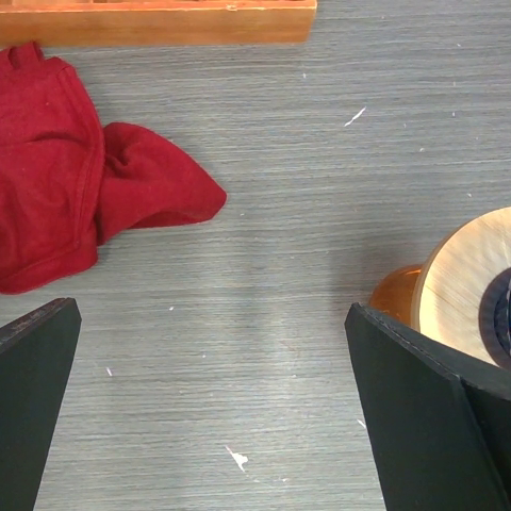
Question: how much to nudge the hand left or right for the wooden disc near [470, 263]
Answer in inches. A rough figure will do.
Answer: 5 in right

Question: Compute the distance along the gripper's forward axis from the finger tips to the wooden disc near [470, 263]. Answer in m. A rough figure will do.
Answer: 0.06 m

